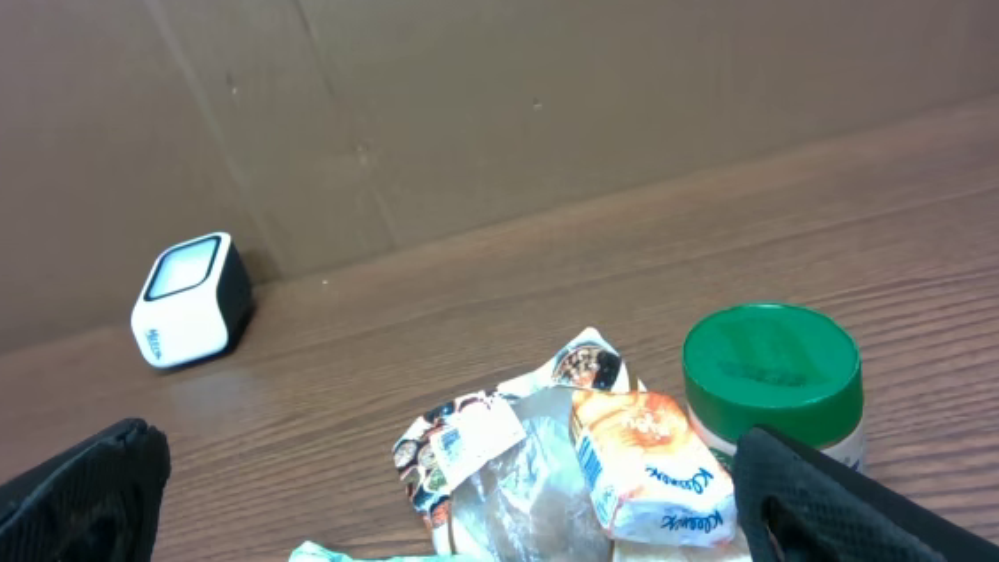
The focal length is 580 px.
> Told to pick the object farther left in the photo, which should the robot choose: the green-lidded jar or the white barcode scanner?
The white barcode scanner
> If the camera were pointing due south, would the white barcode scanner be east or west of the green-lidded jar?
East
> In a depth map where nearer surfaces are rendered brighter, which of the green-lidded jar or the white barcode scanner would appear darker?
The white barcode scanner
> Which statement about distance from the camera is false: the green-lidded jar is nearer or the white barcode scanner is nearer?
The white barcode scanner is nearer
